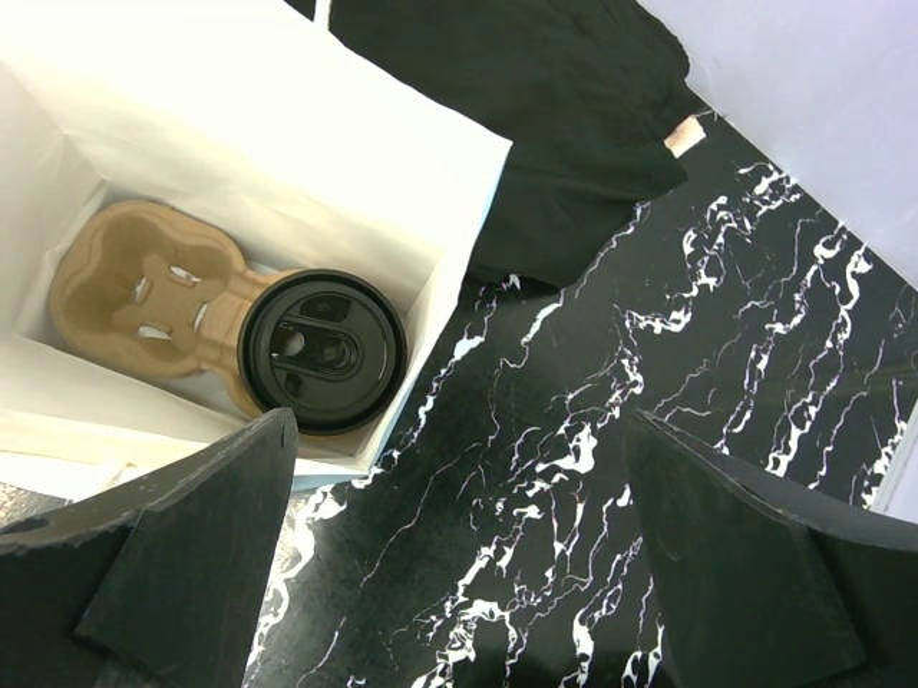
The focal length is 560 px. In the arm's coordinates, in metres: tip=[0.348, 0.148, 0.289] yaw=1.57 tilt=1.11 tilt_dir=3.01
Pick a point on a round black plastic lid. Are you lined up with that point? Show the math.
Round black plastic lid: at (323, 347)
Where the gripper would land if it went straight down: (372, 458)
Offset right in the picture ≈ -0.037 m
Offset up in the picture ≈ 0.053 m
Picture right, in the arm's axes = (cos(yaw), sin(yaw)) = (cos(1.57), sin(1.57)) = (0.001, 1.000)
Picture up, in the arm's axes = (-sin(yaw), cos(yaw)) = (-1.000, 0.001)
Move = offset right × picture right + offset up × picture up = -0.037 × (0.001, 1.000) + 0.053 × (-1.000, 0.001) = (-0.053, -0.037) m
Goal = tip + move = (0.348, 0.148) + (-0.053, -0.037) = (0.295, 0.111) m
Distance to move = √((-0.053)² + (-0.037)²) = 0.065 m
Lined up (within 0.02 m)? 0.065 ≥ 0.02, so no
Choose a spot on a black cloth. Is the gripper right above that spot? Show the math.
Black cloth: at (578, 79)
Where the gripper would land if it went straight down: (372, 458)
Offset right in the picture ≈ 0.145 m
Offset up in the picture ≈ 0.286 m
Picture right, in the arm's axes = (cos(yaw), sin(yaw)) = (cos(1.57), sin(1.57)) = (0.001, 1.000)
Picture up, in the arm's axes = (-sin(yaw), cos(yaw)) = (-1.000, 0.001)
Move = offset right × picture right + offset up × picture up = 0.145 × (0.001, 1.000) + 0.286 × (-1.000, 0.001) = (-0.286, 0.145) m
Goal = tip + move = (0.348, 0.148) + (-0.286, 0.145) = (0.062, 0.293) m
Distance to move = √((-0.286)² + 0.145²) = 0.321 m
Lined up (within 0.02 m)? 0.321 ≥ 0.02, so no
